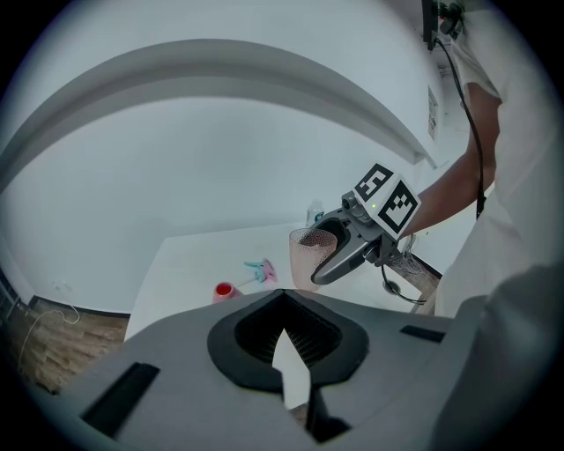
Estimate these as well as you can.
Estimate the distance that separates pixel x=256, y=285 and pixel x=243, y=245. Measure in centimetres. 20.1 centimetres
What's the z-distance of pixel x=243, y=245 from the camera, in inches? 19.4 inches
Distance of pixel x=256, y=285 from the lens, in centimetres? 33.0 centimetres
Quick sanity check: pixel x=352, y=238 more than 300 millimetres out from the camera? no
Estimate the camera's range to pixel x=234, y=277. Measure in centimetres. 34.9 centimetres
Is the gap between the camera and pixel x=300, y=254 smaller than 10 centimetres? no
